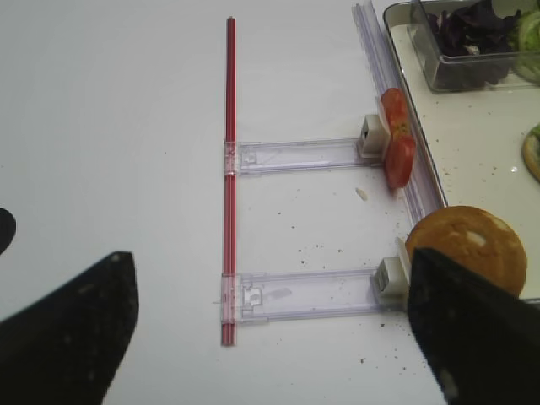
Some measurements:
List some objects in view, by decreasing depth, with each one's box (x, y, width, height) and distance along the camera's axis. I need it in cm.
- purple lettuce: [428, 0, 93, 89], 45.6 cm
- clear plastic container: [409, 0, 131, 92], 43.1 cm
- white tray: [385, 3, 155, 295], 41.2 cm
- clear plastic rail: [225, 133, 156, 43], 41.0 cm
- white plastic block: [359, 115, 32, 46], 37.5 cm
- tomato slice: [381, 88, 30, 52], 37.2 cm
- tomato slice: [384, 136, 32, 53], 35.5 cm

